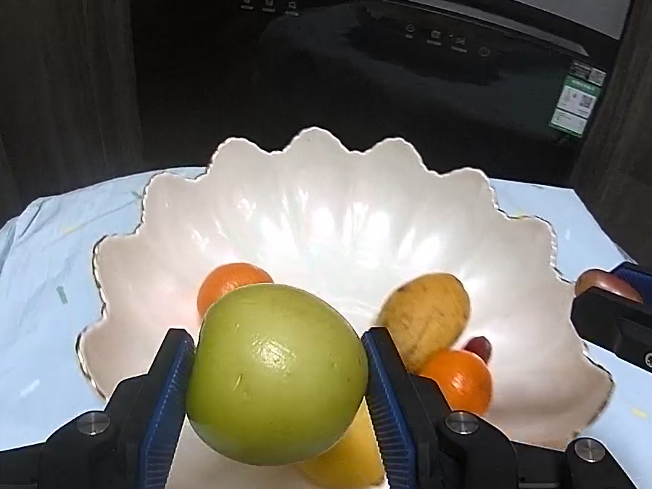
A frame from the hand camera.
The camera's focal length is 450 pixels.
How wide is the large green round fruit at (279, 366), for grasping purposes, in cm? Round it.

about 4 cm

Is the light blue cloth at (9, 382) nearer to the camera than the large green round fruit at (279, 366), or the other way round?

the large green round fruit

